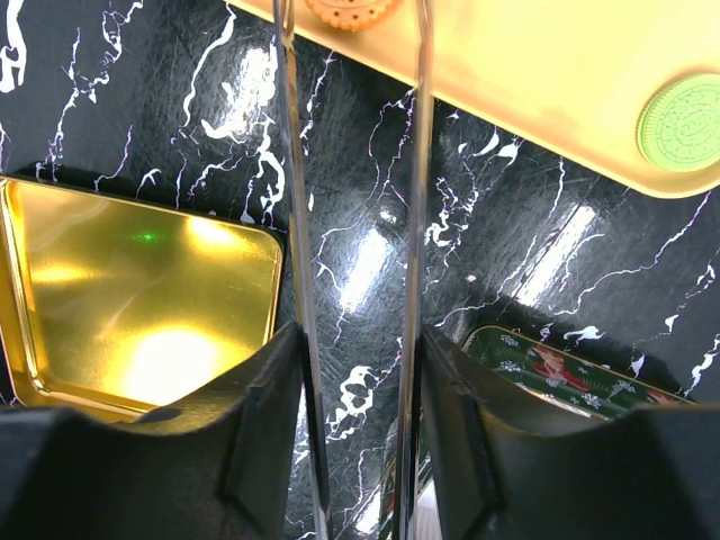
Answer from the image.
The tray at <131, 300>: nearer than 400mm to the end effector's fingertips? Yes
